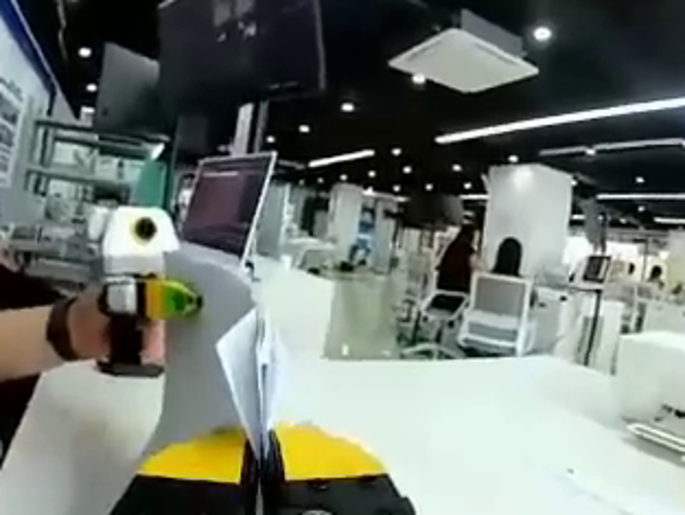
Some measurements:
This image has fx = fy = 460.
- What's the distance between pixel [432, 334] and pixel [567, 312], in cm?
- About 136.9 centimetres.
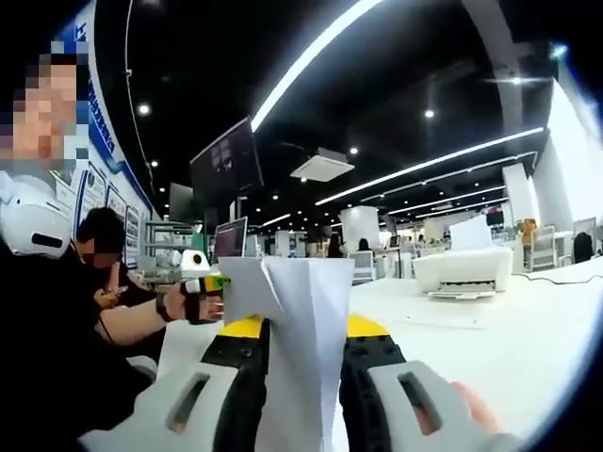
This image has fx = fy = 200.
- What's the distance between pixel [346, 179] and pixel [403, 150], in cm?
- About 172.5 centimetres.
